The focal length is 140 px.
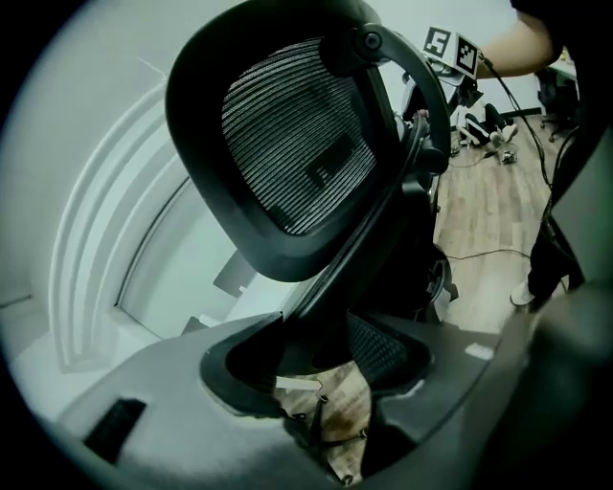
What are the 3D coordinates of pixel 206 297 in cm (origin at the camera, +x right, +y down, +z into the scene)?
(-97.1, 50.7, 115.2)

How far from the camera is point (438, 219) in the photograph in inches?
38.90

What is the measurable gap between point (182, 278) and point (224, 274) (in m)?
0.527

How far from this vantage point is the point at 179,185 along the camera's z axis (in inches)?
37.90

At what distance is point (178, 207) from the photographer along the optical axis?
3.293 ft

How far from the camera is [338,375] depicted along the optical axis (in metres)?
0.834

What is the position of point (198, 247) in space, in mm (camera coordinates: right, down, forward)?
(-992, 34, 1114)

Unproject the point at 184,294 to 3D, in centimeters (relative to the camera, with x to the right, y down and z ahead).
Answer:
(-115.9, 47.2, 105.6)

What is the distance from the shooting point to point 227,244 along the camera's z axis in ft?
4.056

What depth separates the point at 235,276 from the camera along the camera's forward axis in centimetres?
102.5

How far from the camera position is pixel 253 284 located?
104.8 cm

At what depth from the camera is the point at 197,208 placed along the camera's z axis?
1.087 m

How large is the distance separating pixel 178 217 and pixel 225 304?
905 mm

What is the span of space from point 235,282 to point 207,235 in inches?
20.57

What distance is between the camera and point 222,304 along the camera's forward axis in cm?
120.1
